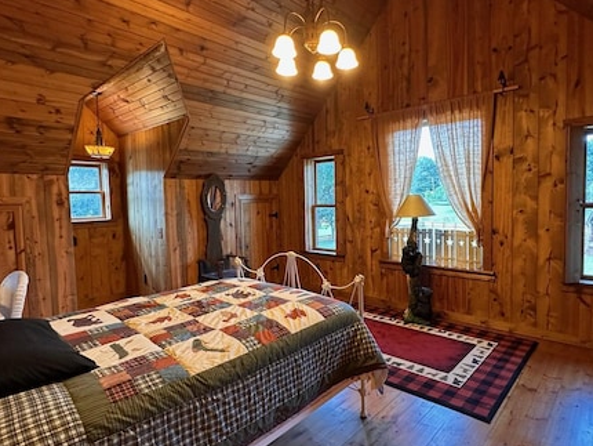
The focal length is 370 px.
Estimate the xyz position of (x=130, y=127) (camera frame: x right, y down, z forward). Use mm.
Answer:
(-2122, -1232, 4891)

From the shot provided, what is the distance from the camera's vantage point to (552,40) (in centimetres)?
308

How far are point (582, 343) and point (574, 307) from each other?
12.5 inches

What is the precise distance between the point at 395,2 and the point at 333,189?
2328 millimetres

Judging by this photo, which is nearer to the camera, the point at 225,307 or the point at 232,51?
the point at 225,307

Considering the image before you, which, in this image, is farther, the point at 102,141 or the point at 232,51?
the point at 102,141

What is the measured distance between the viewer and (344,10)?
3.82 m

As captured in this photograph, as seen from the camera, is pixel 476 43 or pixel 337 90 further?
pixel 337 90

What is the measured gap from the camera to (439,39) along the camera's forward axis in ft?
12.2

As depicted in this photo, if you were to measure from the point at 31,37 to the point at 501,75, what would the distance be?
3.87 metres

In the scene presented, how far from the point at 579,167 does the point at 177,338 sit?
3.52 metres

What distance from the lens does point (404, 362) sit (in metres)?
2.97

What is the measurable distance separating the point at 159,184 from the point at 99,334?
291 centimetres

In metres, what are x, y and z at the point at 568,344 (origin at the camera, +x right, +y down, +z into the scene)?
(2.47, 1.10, 3.13)

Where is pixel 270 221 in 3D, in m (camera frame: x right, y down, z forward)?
(-0.36, -0.02, 5.49)

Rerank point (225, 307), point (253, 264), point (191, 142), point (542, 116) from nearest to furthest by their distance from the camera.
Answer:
point (225, 307) → point (542, 116) → point (191, 142) → point (253, 264)

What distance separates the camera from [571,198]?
10.1 ft

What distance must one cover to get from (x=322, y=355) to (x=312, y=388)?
0.17 meters

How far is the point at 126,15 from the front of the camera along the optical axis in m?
2.89

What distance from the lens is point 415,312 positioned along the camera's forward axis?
12.6ft

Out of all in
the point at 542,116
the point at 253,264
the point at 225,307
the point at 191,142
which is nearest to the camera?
the point at 225,307

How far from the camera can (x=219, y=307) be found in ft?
7.37

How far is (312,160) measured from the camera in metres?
5.14
